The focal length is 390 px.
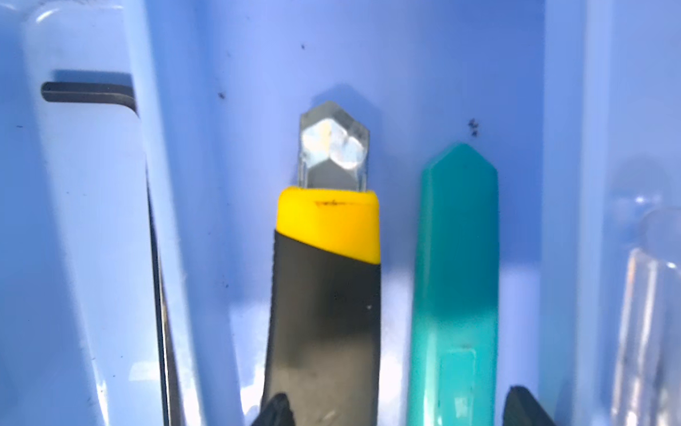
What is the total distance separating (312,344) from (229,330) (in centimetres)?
2.7

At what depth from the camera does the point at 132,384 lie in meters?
0.21

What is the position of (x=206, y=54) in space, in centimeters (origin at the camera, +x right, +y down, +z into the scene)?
(-3.5, -4.0, 10.8)

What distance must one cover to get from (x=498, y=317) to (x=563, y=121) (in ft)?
0.22

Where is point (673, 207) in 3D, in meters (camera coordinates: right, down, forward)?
(0.076, -0.001, 0.078)

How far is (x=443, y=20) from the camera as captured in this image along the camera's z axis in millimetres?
105

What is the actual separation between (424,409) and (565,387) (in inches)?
1.90

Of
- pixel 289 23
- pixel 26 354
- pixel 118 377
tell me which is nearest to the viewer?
pixel 289 23

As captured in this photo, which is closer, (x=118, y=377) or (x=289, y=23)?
(x=289, y=23)

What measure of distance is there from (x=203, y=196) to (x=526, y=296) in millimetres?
100

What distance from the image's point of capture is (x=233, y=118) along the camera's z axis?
112 mm

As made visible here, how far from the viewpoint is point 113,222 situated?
0.19m

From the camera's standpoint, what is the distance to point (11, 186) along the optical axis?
170 mm

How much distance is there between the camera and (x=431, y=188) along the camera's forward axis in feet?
0.35

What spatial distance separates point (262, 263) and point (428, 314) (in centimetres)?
5.2

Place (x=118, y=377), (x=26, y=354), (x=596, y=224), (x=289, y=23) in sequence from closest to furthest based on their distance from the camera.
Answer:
1. (x=596, y=224)
2. (x=289, y=23)
3. (x=26, y=354)
4. (x=118, y=377)

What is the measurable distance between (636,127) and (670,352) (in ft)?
0.15

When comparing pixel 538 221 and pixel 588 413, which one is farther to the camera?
pixel 538 221

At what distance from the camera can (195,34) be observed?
0.341 ft

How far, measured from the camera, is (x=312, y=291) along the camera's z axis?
10.9 centimetres

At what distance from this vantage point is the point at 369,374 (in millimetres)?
114

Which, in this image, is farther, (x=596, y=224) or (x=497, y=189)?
(x=497, y=189)

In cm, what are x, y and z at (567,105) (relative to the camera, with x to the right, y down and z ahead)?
(4.5, -2.0, 7.0)
